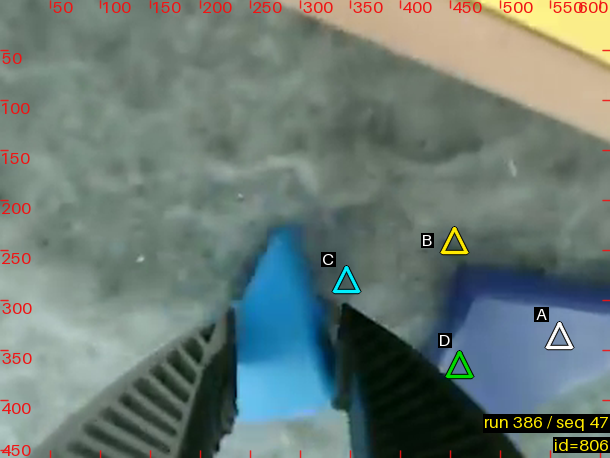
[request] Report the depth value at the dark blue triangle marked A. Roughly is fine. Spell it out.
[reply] thirteen centimetres
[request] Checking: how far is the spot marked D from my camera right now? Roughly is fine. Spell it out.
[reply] thirteen centimetres
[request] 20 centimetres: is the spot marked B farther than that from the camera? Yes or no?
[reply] no
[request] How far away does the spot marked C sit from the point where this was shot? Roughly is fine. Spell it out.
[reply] thirteen centimetres
